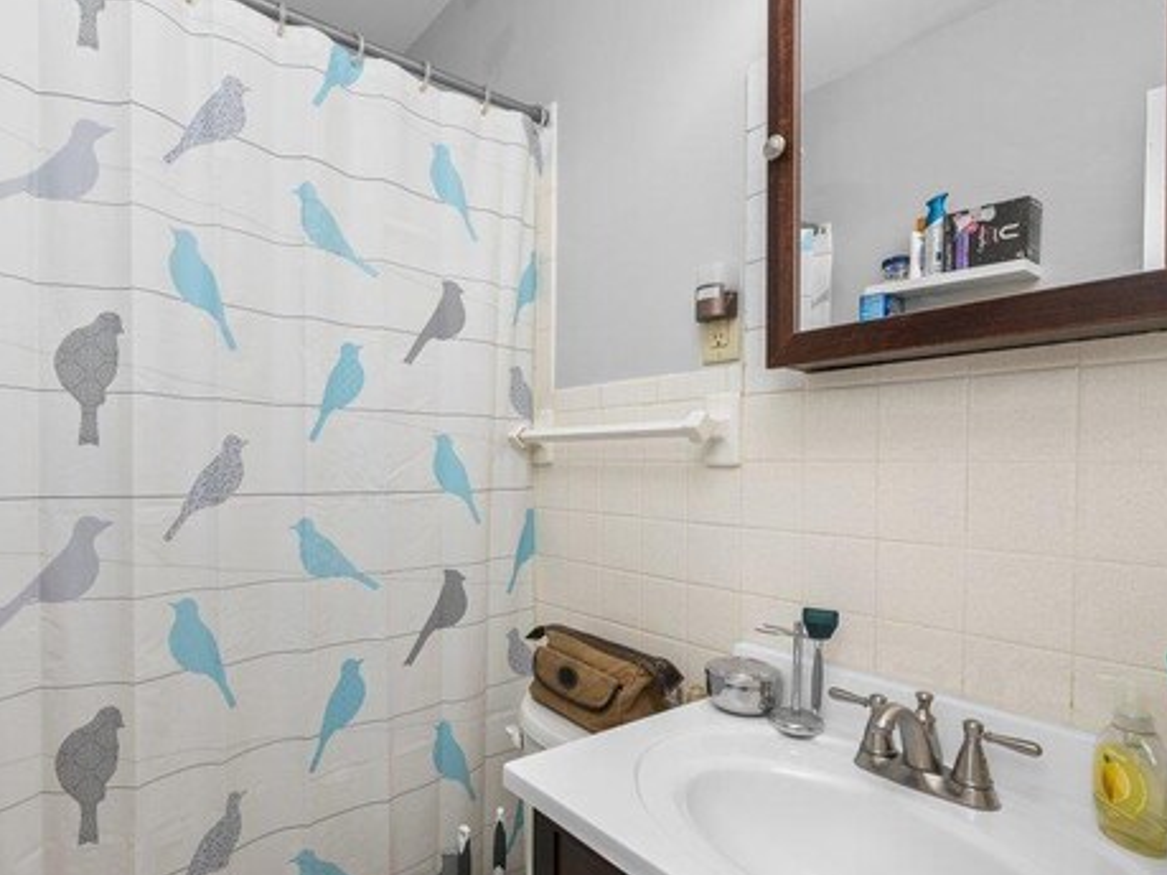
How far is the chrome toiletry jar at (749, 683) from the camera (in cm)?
99.7
